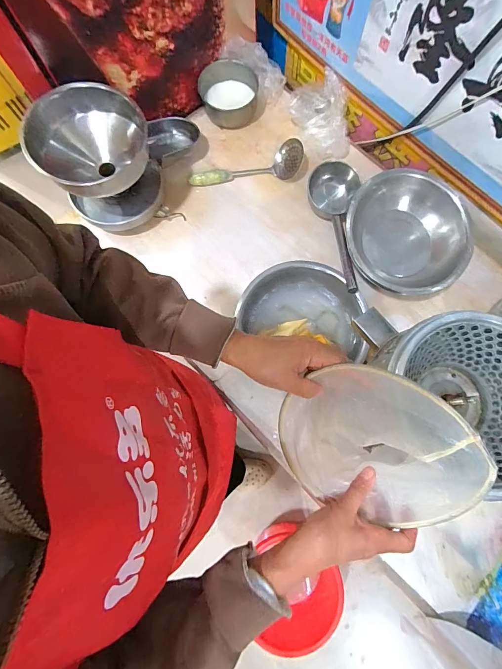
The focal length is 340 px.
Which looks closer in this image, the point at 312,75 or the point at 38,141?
the point at 38,141

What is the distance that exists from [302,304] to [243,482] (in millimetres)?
682

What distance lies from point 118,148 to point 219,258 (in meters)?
0.362

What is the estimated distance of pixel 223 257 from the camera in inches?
37.76

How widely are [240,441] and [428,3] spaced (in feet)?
4.481

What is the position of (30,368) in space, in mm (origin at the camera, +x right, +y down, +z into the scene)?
(-125, 19, 204)

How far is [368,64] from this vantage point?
0.833 m

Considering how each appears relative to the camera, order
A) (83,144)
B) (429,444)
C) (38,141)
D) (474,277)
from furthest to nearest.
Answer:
(474,277) > (83,144) > (38,141) > (429,444)

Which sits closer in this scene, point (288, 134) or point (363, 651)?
point (288, 134)

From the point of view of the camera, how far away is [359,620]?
1142 millimetres

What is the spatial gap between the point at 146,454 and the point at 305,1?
1.154 m

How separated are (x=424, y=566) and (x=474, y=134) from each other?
3.319 ft

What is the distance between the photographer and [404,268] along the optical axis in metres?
0.869

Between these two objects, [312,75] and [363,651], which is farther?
[363,651]

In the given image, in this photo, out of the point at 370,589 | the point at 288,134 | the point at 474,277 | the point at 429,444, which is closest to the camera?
the point at 429,444

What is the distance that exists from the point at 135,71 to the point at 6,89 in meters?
0.955

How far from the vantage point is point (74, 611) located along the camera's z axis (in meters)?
0.213

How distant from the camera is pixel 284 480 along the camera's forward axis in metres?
1.357

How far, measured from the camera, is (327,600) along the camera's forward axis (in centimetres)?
104.5

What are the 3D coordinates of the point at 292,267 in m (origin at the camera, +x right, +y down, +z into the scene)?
(0.105, -0.167, 0.824)

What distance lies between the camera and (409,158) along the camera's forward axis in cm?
93.8

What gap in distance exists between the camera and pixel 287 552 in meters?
0.344

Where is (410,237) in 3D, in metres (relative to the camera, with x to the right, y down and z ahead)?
(0.426, -0.257, 0.866)
